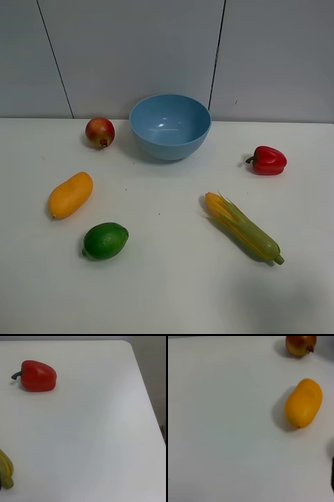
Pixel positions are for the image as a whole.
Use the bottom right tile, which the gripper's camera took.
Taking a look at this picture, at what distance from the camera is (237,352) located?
0.530 metres

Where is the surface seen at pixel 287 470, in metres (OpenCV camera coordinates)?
(0.071, 0.099, 0.339)

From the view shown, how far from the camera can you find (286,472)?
0.337 metres

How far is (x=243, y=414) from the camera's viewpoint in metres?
0.416

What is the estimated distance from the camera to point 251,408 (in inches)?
16.75

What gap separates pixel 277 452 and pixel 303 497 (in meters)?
0.093

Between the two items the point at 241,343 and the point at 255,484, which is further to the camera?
the point at 241,343

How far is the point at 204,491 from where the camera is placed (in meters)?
0.321

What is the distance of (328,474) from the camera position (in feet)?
1.088

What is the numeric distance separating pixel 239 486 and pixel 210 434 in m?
0.131

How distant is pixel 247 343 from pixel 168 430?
1.168 feet

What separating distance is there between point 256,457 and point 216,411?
0.156 metres

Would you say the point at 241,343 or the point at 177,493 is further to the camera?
the point at 241,343

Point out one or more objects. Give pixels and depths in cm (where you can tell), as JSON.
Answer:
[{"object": "mango", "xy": [304, 403], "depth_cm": 34.2}, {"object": "pomegranate", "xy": [300, 344]}]

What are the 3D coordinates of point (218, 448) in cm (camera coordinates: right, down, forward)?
(-7.1, 6.4, 37.1)

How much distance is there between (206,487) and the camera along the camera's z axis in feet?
1.063

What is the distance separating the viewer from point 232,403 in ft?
1.430
